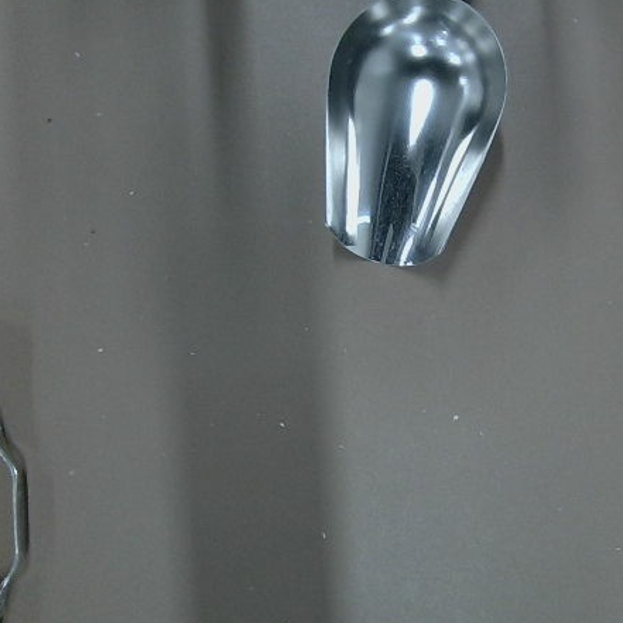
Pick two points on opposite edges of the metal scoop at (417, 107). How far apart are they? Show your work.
Real size ≈ 9.4 cm
Edges: (326, 103), (504, 111)
Apparent size = √((504 - 326)² + (111 - 103)²) = 178 px
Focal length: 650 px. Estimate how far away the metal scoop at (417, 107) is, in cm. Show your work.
Distance = focal length · real size / apparent size = 650 · 9.4 / 178 = 34.3 cm
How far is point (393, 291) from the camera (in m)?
0.379
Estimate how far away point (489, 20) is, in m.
0.383
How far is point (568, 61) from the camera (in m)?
0.380
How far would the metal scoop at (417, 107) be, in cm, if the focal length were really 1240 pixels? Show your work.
Distance = focal length · real size / apparent size = 1240 · 9.4 / 178 = 65.5 cm
